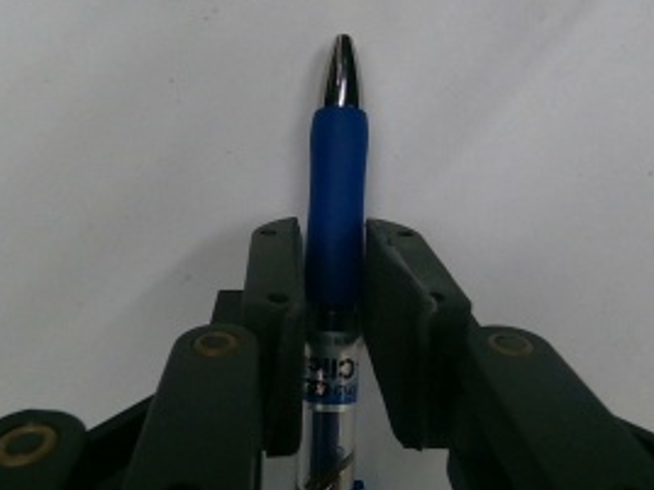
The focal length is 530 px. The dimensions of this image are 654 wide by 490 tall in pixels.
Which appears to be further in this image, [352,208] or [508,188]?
[508,188]

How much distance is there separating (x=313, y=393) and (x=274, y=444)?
0.02 meters

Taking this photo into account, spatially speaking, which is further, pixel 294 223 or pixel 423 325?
pixel 294 223

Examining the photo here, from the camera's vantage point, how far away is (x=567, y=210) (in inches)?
4.53

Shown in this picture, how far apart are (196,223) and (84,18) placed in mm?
50

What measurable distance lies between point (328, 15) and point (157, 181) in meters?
0.05

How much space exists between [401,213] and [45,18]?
8.6 centimetres

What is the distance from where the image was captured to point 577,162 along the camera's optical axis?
0.12 metres

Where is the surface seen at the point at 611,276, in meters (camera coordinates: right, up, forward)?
(0.060, -0.007, 0.115)

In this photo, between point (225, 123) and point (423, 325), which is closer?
point (423, 325)

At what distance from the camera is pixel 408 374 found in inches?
3.02

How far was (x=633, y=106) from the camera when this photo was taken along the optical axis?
0.385 feet

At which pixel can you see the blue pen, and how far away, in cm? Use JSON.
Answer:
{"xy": [335, 196], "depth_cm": 9.1}

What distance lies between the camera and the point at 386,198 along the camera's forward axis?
11.2 cm

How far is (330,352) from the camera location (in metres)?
0.09

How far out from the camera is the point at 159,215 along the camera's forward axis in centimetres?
10.9

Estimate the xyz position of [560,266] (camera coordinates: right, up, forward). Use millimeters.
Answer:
(49, -5, 114)

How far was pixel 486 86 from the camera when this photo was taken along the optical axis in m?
0.12
